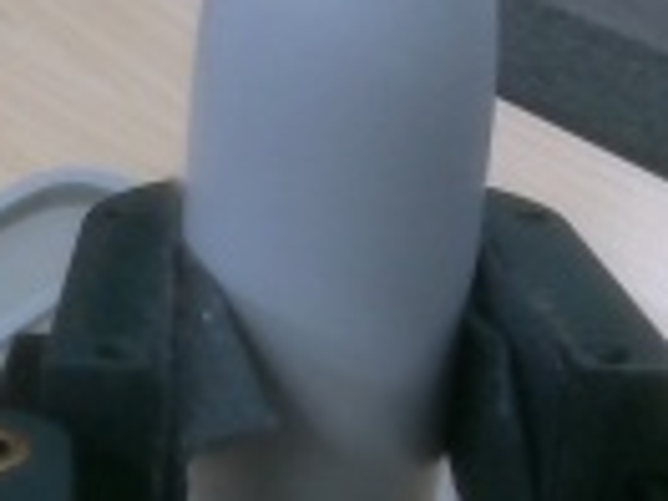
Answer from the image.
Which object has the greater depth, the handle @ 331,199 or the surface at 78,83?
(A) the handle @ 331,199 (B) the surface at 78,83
(B)
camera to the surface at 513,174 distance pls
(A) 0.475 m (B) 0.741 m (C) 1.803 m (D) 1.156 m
(A)
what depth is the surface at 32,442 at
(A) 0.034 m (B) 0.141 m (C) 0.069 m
(C)
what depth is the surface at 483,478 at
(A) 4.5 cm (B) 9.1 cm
(B)
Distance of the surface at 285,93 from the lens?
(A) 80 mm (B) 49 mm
(A)
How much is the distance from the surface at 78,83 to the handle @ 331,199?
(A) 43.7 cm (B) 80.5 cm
(A)
